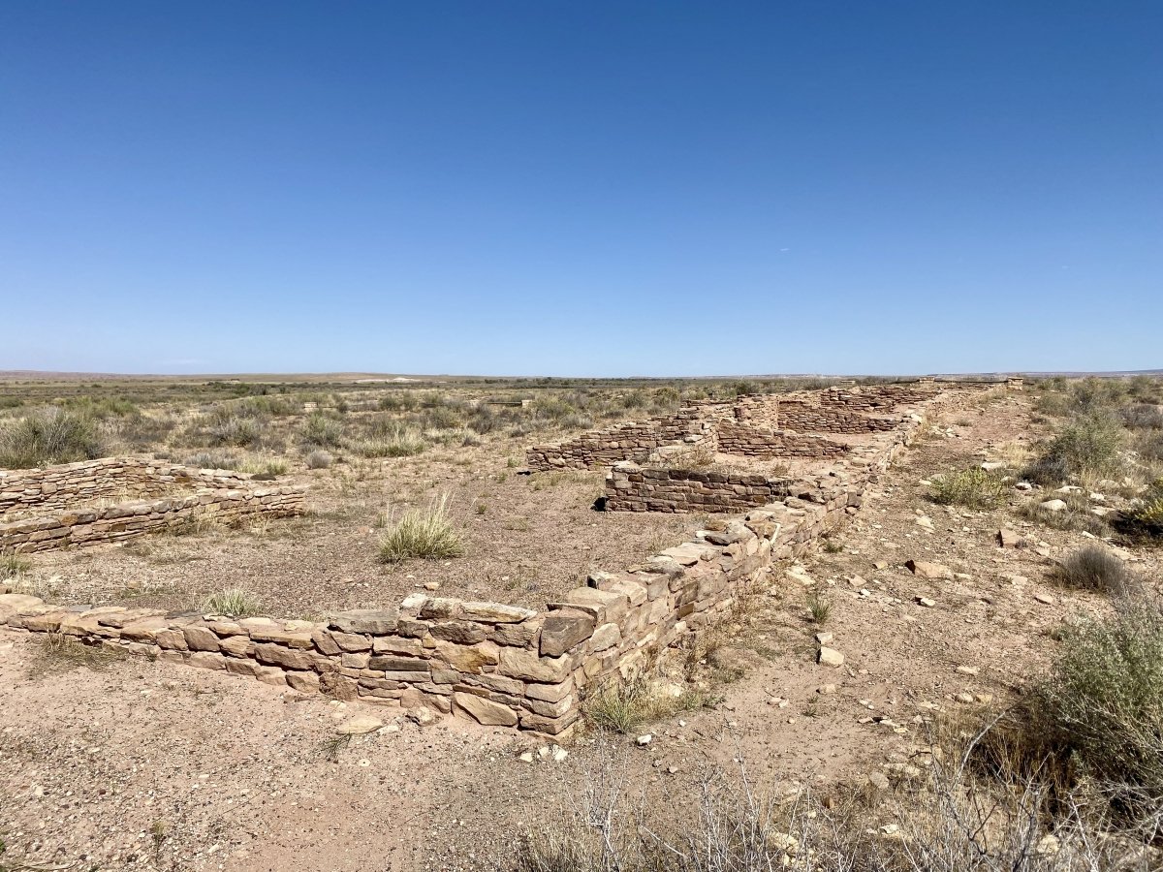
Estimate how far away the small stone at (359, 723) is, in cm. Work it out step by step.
Endpoints: (336, 730), (383, 723)
Actual span: about 28.2 cm
Span in pixels = sqrt((383 - 336)^2 + (730 - 723)^2) = 48 px
Focal length: about 620 px
Depth = focal length * actual span / span in pixels = 620 * 28.2 / 48 = 364.2 cm
